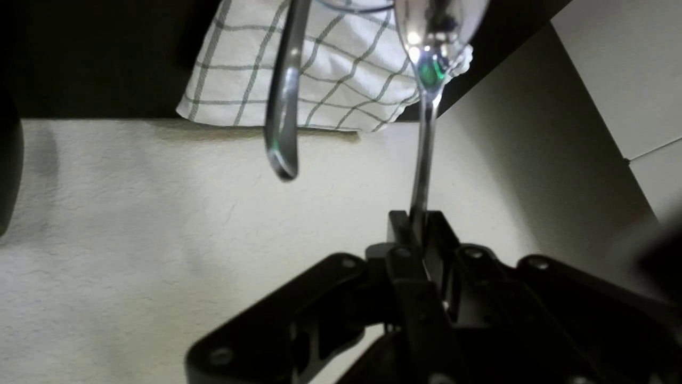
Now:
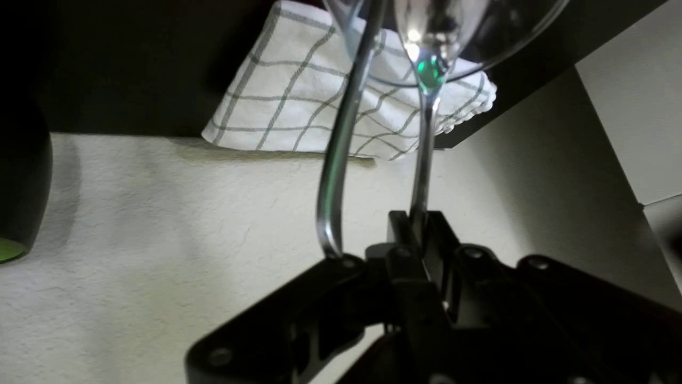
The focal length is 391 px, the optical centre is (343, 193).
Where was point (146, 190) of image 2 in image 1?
[126, 172]
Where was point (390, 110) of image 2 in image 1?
[365, 75]
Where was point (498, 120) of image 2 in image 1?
[483, 91]
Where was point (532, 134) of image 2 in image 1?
[517, 103]
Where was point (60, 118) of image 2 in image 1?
[32, 102]
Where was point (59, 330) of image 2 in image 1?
[45, 312]
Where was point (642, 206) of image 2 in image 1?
[628, 161]
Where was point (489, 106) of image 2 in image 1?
[466, 68]
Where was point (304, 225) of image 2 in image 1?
[290, 201]
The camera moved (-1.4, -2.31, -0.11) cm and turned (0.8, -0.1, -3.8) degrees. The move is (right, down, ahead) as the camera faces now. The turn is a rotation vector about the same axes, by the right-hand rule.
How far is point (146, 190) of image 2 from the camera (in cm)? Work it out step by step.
Same point in image 1: (126, 172)
Lens distortion: small
Corrected for the turn = (126, 172) rotated by (-0.8, 0.1, 3.8) degrees = (129, 163)
Shift in y = 163 - 190 = -27 px
Pixels from centre = 163 - 193 = -30 px
Depth = (focal length · move down - pixels from centre · move ahead) / shift = (391 · (-2.31) - (-30) · (-0.11)) / (-27) = (-903.21 - 3.3) / (-27) = -906.51 / (-27) = 33.6 cm
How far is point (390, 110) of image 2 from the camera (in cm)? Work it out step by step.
Same point in image 1: (365, 75)
Lens distortion: small
Corrected for the turn = (365, 75) rotated by (-0.8, 0.1, 3.8) degrees = (373, 83)
Shift in y = 83 - 110 = -27 px
Pixels from centre = 83 - 193 = -110 px
Depth = (focal length · move down - pixels from centre · move ahead) / shift = (391 · (-2.31) - (-110) · (-0.11)) / (-27) = (-903.21 - 12.1) / (-27) = -915.31 / (-27) = 33.9 cm
